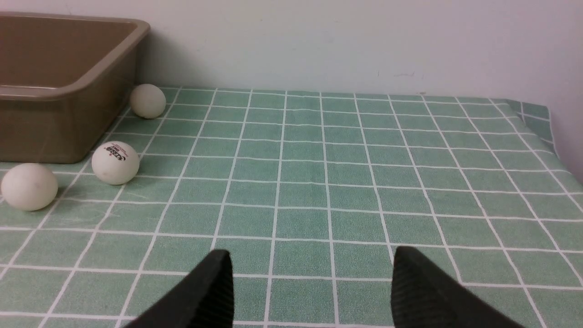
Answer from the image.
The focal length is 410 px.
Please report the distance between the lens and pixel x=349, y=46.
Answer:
The camera is 548 millimeters from pixel x=349, y=46.
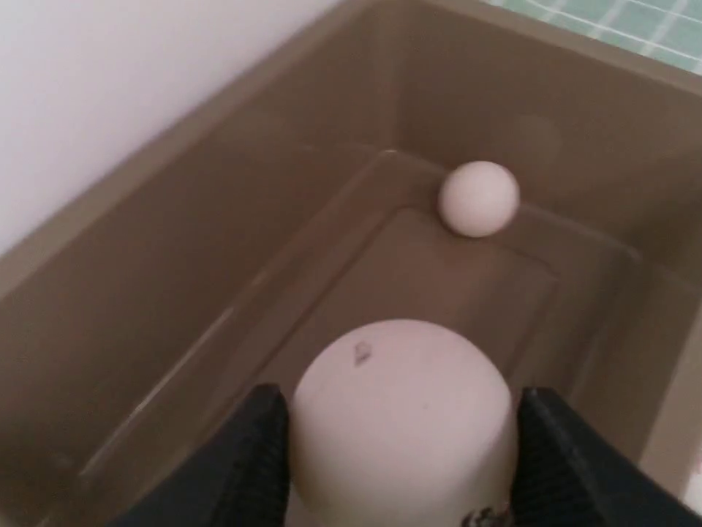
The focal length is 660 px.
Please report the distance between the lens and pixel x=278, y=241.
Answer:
The camera is 340 millimeters from pixel x=278, y=241.
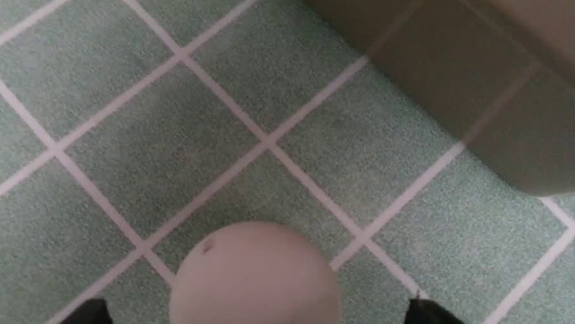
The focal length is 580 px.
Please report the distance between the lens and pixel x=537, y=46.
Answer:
The camera is 100 millimeters from pixel x=537, y=46.
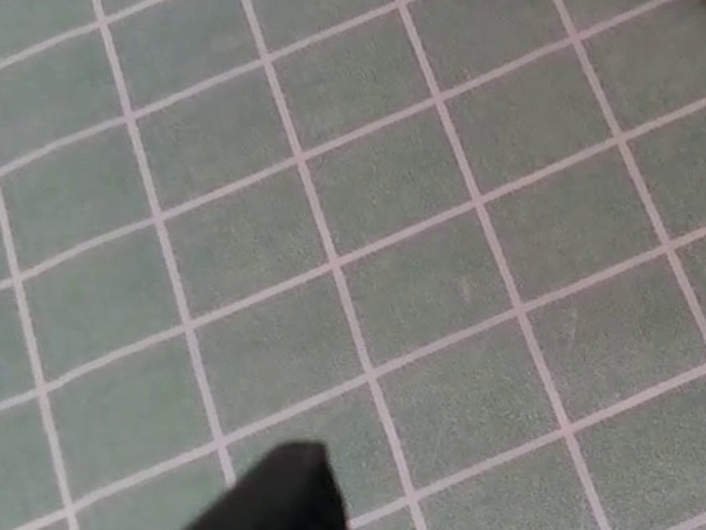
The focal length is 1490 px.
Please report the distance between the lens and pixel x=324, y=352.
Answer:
The camera is 457 millimeters from pixel x=324, y=352.
